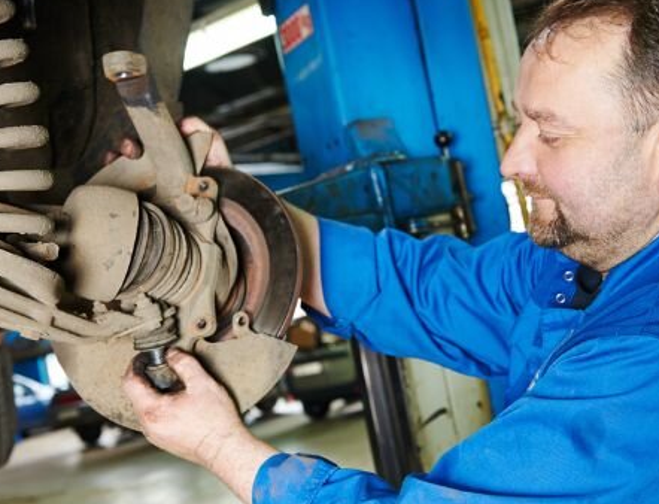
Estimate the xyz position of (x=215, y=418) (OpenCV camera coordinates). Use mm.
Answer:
(-138, 201, 1078)

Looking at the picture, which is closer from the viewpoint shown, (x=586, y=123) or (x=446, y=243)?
(x=586, y=123)

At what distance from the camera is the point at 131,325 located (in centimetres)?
117

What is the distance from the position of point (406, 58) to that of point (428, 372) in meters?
0.64

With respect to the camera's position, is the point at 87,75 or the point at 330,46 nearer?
the point at 87,75

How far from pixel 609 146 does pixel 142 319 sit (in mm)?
613

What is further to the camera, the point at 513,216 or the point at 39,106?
the point at 513,216

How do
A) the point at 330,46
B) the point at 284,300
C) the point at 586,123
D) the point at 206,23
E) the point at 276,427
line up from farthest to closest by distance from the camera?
the point at 276,427
the point at 206,23
the point at 330,46
the point at 284,300
the point at 586,123

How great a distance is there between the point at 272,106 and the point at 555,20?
9231 millimetres

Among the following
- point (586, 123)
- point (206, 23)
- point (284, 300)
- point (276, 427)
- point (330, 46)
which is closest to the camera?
point (586, 123)

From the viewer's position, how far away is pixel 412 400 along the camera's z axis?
6.03 ft

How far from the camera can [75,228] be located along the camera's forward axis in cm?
111

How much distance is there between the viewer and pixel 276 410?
34.9 feet

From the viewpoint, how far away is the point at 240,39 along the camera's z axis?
3.94 metres

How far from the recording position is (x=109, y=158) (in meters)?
1.28

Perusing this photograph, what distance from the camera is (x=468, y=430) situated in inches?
73.9

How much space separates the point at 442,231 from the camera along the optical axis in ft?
6.03

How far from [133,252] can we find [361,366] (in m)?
0.85

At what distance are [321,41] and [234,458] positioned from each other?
1.02 metres

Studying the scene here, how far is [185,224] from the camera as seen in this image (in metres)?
1.21

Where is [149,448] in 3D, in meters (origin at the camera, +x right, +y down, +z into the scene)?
(-1.92, 2.09, 9.51)

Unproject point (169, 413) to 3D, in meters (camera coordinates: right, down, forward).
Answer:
(-0.20, 0.20, 1.11)

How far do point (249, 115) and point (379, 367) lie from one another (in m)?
8.77
